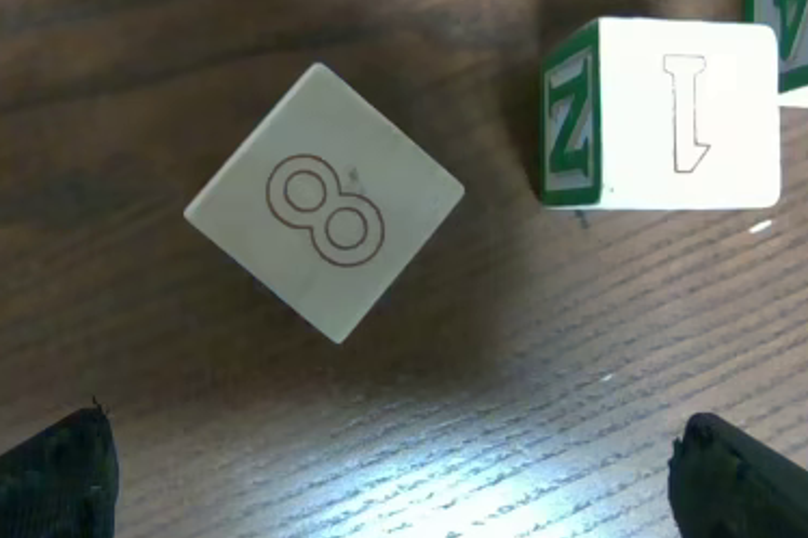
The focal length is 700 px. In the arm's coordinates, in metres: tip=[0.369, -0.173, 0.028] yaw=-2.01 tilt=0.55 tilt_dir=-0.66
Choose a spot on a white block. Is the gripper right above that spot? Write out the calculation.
White block: pixel (657, 87)
Where the gripper would land: (363, 398)
Offset right in the picture ≈ 0.042 m
Offset up in the picture ≈ 0.054 m
Picture right, in the arm's axes = (cos(yaw), sin(yaw)) = (cos(-2.01), sin(-2.01)) = (-0.425, -0.905)
Picture up, in the arm's axes = (-sin(yaw), cos(yaw)) = (0.905, -0.425)
Move = offset right × picture right + offset up × picture up = 0.042 × (-0.425, -0.905) + 0.054 × (0.905, -0.425) = (0.031, -0.061) m
New position = tip + move = (0.369, -0.173) + (0.031, -0.061) = (0.400, -0.234) m
Length of the move = √(0.031² + (-0.061)²) = 0.068 m
Lined up (within 0.02 m)? 0.068 ≥ 0.02, so no
